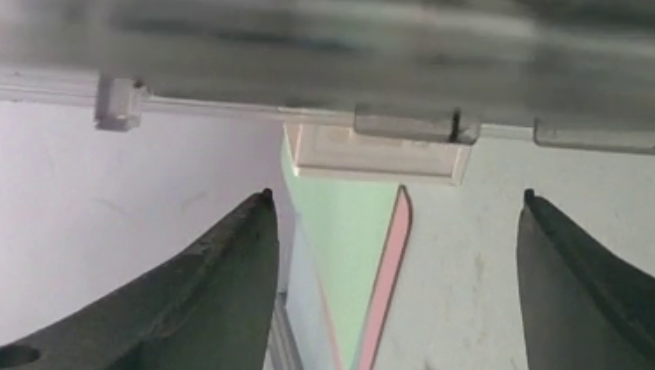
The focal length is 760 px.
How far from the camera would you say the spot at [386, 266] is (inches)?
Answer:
~20.3 inches
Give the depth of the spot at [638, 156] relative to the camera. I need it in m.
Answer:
~0.246 meters
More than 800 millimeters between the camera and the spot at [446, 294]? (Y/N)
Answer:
N
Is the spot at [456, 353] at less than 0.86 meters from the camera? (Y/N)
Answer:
Y
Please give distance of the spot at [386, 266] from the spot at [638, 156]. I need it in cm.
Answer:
~28.5 centimeters
